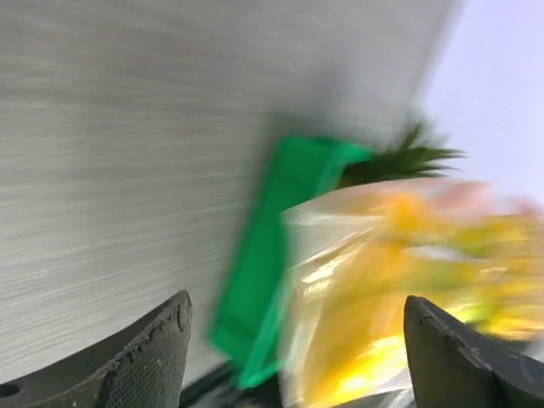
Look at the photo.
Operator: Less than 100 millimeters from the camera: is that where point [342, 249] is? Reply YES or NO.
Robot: NO.
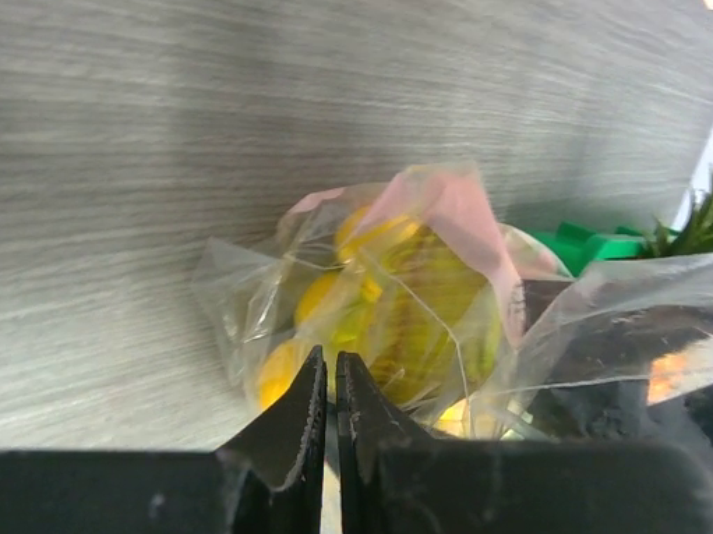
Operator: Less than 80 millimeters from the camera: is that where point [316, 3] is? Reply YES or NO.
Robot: NO.
